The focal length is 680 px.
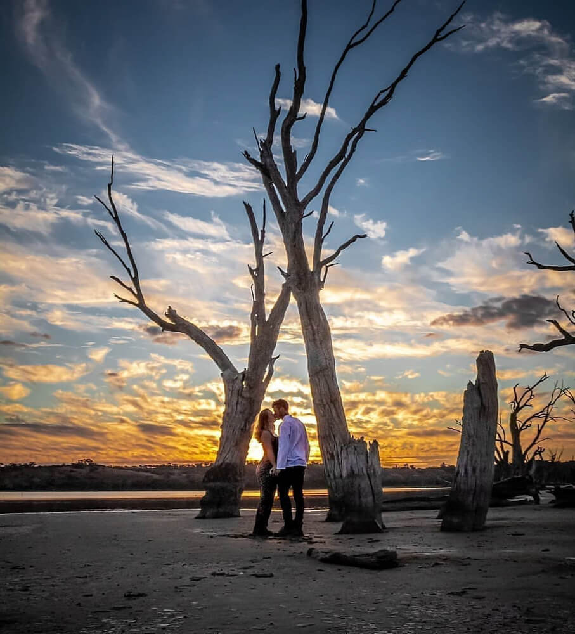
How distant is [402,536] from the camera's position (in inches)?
378

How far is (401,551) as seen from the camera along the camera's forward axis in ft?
24.7

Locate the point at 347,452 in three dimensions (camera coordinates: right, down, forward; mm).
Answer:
(964, 2200, 11000)

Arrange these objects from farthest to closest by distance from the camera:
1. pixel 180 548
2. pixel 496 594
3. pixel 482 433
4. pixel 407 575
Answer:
pixel 482 433 > pixel 180 548 > pixel 407 575 > pixel 496 594

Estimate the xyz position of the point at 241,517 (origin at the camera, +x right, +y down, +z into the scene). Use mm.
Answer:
(-1009, 4434, 15023)

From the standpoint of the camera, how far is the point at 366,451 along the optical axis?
1091 cm

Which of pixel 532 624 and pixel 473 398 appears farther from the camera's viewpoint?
pixel 473 398

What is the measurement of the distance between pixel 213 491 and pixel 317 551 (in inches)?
327

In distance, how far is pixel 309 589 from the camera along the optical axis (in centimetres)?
521

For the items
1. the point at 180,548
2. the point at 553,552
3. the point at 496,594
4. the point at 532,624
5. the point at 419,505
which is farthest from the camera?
the point at 419,505

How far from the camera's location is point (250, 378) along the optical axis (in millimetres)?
15922

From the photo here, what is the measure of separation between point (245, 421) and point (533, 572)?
10.4 m

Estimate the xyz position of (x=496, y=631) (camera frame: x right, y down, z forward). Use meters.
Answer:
(1.18, 1.77, 3.84)

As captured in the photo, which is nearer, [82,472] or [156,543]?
[156,543]

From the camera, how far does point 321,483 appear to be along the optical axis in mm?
58312

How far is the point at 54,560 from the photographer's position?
23.5 feet

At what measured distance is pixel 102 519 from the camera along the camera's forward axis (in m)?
13.9

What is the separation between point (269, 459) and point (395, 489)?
44.2 m

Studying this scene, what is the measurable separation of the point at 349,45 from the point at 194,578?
12507 millimetres

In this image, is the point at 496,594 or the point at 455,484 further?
the point at 455,484

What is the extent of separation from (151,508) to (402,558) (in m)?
14.6

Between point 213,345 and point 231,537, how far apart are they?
745 cm

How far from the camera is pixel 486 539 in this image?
8.60 meters
